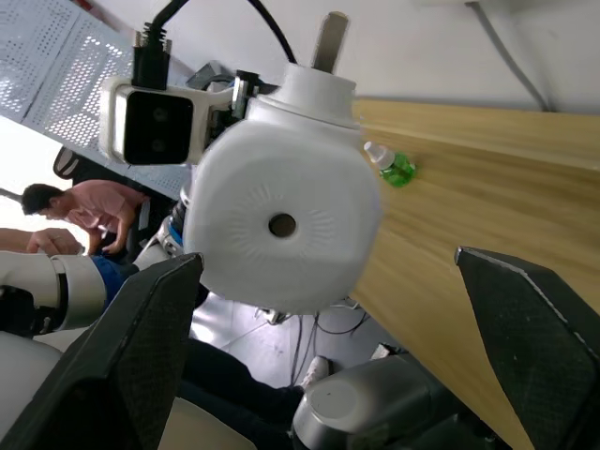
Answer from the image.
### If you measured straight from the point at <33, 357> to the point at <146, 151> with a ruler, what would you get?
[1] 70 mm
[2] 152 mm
2

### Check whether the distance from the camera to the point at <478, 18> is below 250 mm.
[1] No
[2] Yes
1

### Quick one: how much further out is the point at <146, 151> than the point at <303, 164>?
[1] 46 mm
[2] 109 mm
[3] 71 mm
2

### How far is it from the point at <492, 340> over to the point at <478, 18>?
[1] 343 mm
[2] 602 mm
1

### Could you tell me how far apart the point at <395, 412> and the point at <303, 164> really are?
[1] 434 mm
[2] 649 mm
1

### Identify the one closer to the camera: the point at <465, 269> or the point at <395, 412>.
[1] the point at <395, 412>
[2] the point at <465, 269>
2

